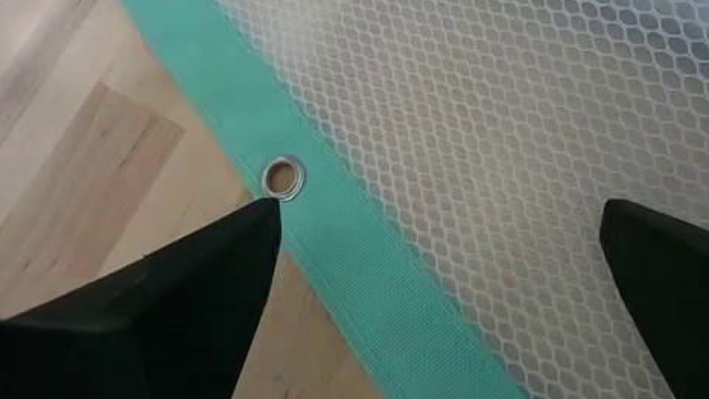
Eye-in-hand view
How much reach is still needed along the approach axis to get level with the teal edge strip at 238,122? 58 mm
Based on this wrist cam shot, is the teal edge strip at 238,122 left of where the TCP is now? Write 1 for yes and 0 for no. 1
